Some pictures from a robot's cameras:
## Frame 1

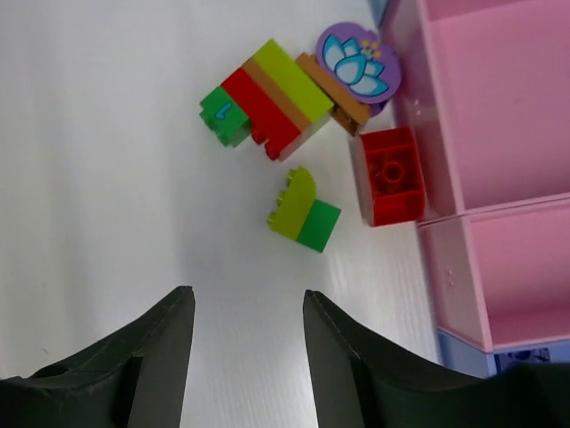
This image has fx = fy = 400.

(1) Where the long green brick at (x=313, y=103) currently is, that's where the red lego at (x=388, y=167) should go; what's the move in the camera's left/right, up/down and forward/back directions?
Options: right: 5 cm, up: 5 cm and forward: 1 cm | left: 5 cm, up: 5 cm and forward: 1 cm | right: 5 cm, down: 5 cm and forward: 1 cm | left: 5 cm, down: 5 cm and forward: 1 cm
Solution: left: 5 cm, up: 5 cm and forward: 1 cm
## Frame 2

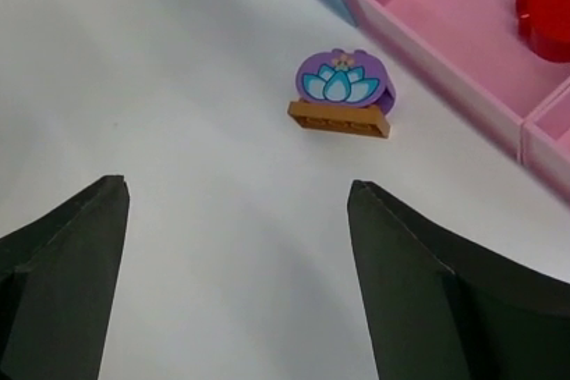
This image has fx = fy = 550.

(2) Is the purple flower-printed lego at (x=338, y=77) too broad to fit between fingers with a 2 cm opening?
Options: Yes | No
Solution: Yes
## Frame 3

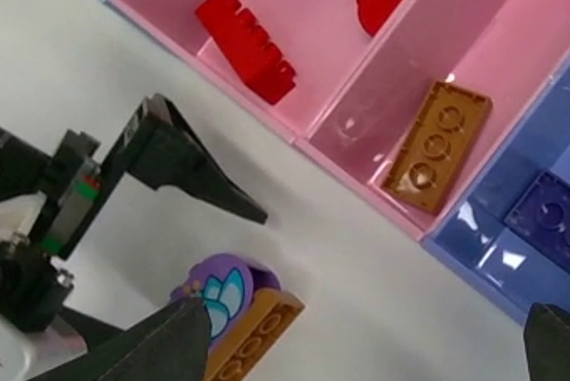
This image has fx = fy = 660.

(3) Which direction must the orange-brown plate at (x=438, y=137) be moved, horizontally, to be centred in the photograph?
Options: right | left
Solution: left
